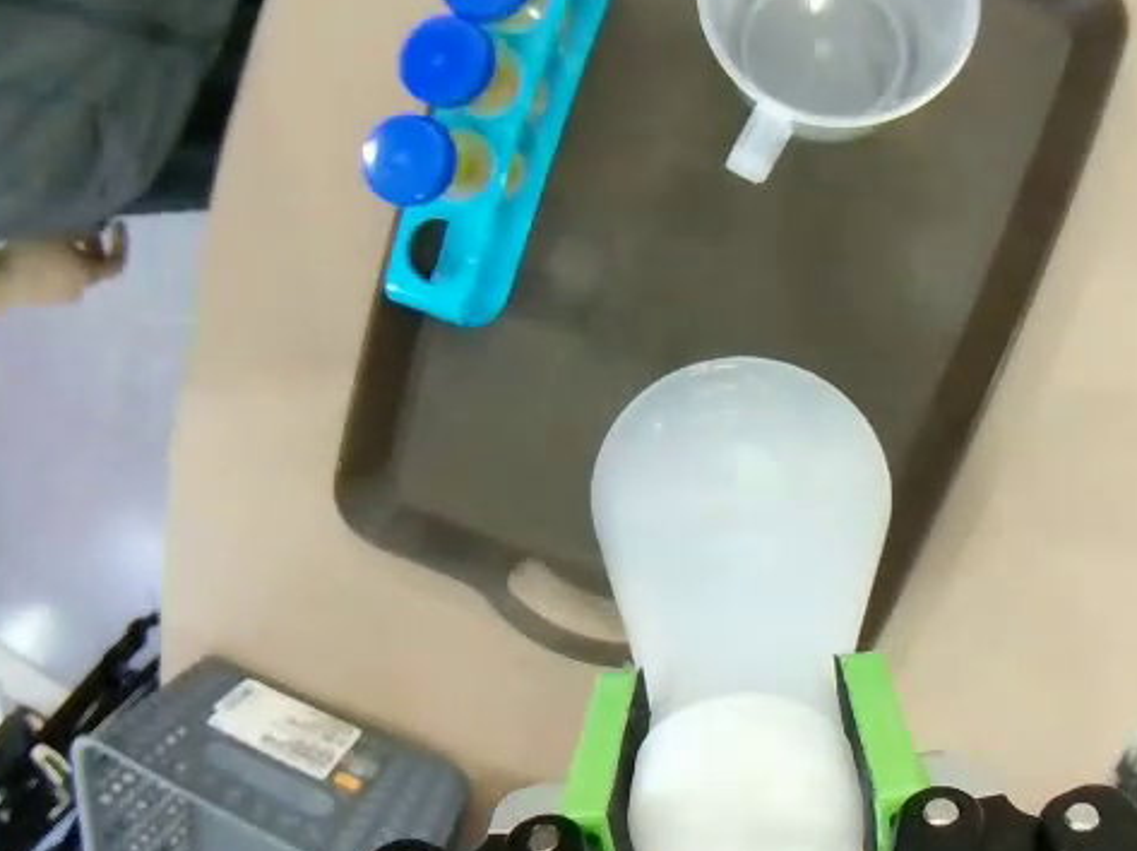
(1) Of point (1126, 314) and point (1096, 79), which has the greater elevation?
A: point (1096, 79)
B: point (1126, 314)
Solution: A
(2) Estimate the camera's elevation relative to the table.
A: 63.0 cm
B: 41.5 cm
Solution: B
